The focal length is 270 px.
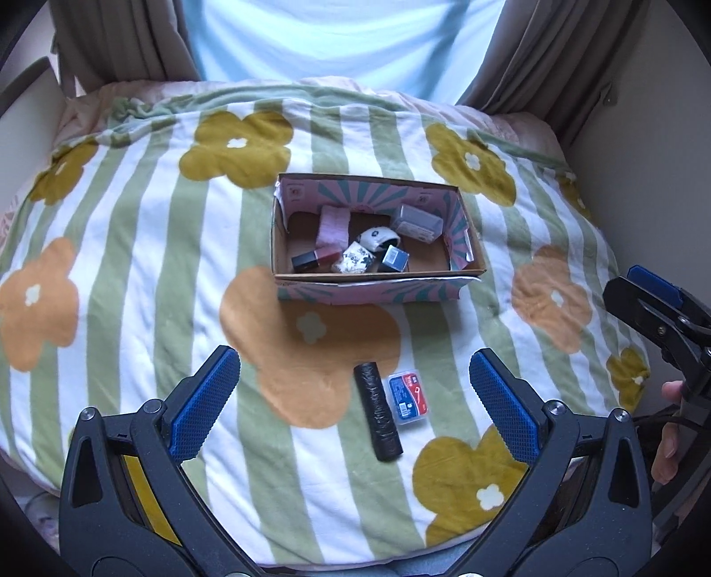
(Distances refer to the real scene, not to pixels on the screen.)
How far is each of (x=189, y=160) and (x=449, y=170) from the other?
1.907 ft

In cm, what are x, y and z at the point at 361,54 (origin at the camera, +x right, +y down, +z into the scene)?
(1.8, -79.7, 76.9)

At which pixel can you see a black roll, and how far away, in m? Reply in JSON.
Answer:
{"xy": [378, 412], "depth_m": 0.349}

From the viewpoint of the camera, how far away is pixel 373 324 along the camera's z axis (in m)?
0.429

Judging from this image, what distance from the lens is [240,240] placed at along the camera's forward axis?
43.2 centimetres

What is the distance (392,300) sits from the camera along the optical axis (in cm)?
44.9

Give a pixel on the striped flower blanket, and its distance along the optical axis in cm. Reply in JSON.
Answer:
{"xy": [133, 249], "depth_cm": 37.0}

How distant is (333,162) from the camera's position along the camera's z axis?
51.5 centimetres

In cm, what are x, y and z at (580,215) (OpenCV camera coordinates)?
(65.9, -16.5, 59.2)

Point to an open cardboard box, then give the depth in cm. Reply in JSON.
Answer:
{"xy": [378, 286], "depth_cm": 39.5}

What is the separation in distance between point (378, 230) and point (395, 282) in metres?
0.125

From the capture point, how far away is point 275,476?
0.904ft

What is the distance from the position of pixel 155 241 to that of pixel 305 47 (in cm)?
82.5

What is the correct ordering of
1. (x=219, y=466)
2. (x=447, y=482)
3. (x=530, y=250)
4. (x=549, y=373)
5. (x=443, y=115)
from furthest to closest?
1. (x=443, y=115)
2. (x=530, y=250)
3. (x=549, y=373)
4. (x=447, y=482)
5. (x=219, y=466)

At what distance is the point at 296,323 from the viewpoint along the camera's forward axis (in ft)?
1.326

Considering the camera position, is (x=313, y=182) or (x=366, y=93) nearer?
(x=313, y=182)

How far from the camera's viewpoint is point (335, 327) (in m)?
0.414

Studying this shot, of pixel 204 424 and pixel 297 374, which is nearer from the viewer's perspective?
pixel 204 424

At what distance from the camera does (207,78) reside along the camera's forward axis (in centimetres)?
71.4

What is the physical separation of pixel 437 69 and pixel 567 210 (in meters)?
0.731
